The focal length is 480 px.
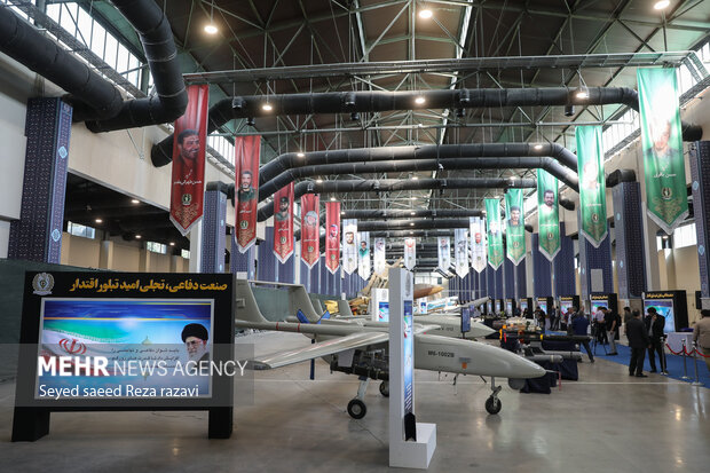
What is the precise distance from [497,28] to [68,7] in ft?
45.4

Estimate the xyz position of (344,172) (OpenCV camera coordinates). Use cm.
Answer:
(-56, -332, 2481)

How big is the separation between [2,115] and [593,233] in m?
19.6

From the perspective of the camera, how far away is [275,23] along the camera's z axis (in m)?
16.7

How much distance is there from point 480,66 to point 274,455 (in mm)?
13398

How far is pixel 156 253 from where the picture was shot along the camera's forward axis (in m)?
37.2

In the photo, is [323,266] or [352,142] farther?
[323,266]

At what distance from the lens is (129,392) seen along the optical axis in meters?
6.29

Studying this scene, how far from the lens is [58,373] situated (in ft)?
20.8

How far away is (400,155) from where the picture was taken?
22.9 meters

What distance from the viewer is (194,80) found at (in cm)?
1652

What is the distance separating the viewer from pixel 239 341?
824 inches

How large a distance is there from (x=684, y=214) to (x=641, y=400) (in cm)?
678

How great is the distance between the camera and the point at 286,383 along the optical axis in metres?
11.4

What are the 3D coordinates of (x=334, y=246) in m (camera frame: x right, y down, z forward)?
(-1.24, 0.64, 29.73)

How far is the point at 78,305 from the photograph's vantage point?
21.2 ft

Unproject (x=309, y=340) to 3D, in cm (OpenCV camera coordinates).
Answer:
(-218, 501, 2308)

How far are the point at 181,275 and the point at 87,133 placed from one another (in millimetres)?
11891

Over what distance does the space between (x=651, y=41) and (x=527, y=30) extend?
4602mm

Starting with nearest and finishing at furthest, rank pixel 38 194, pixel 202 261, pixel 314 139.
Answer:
1. pixel 38 194
2. pixel 202 261
3. pixel 314 139

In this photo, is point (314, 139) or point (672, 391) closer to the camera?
point (672, 391)

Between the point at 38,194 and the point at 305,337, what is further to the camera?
the point at 305,337

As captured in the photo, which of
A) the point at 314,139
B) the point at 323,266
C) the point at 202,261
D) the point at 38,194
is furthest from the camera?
the point at 323,266
